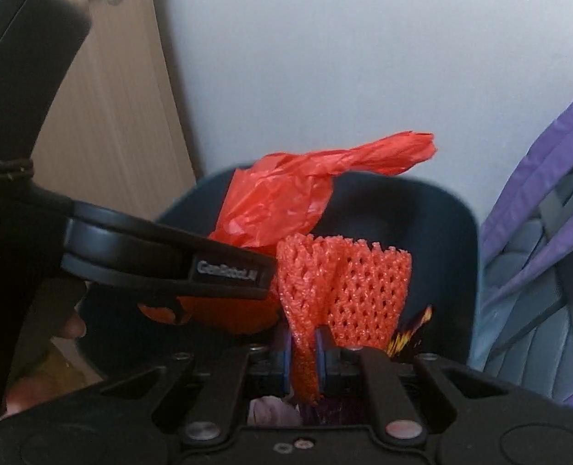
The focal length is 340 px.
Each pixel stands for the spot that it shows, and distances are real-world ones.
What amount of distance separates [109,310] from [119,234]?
13.5cm

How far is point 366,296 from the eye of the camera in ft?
0.45

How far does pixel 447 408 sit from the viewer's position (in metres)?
0.06

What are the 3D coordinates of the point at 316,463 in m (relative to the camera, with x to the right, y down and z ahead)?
(0.004, 0.038, 0.046)

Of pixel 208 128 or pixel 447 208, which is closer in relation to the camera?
pixel 447 208

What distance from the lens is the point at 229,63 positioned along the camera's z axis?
0.55 metres

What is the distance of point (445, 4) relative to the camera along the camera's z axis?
337 mm

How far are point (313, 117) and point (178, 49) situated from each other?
30.6 centimetres

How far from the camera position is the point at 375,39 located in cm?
41.8

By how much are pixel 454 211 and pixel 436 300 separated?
0.244ft

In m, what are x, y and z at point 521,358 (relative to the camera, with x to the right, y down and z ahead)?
(0.242, 0.128, 0.272)

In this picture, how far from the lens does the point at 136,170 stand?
2.160ft

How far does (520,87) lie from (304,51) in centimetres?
32.6

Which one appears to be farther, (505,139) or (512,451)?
(505,139)

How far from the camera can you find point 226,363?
0.275 ft

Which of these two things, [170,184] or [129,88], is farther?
[170,184]

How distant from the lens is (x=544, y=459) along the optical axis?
35mm
